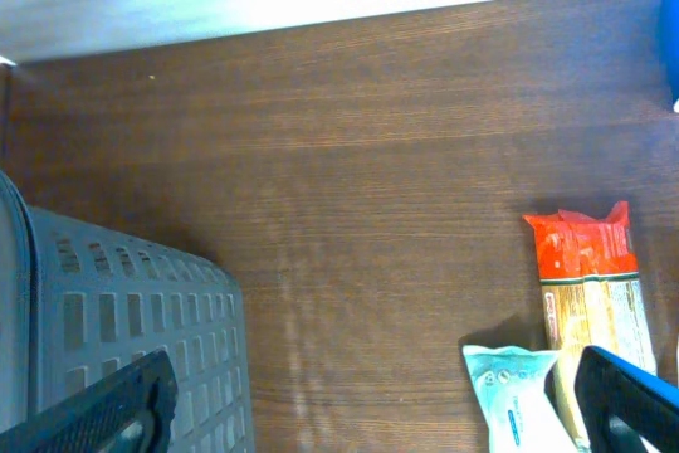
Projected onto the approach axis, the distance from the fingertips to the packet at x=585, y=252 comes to 23.5 centimetres.
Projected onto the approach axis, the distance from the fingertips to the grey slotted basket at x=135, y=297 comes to 14.3 centimetres.
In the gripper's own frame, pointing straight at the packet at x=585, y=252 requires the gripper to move down.
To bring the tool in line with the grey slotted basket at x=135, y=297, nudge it left.
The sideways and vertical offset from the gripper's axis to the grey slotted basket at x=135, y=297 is 15.7 centimetres to the left and 8.3 centimetres down.
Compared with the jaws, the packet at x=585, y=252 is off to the right.
